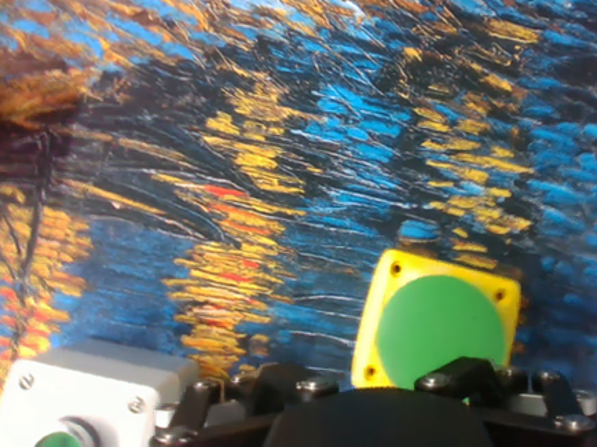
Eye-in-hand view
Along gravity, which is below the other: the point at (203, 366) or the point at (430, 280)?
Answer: The point at (203, 366).
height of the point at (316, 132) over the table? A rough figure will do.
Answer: 0 centimeters.
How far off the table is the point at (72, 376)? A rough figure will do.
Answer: 7 centimeters.
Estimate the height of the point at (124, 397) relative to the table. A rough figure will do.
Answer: 7 centimeters.
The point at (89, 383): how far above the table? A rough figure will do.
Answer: 7 centimeters.
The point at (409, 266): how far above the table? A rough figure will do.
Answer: 6 centimeters.
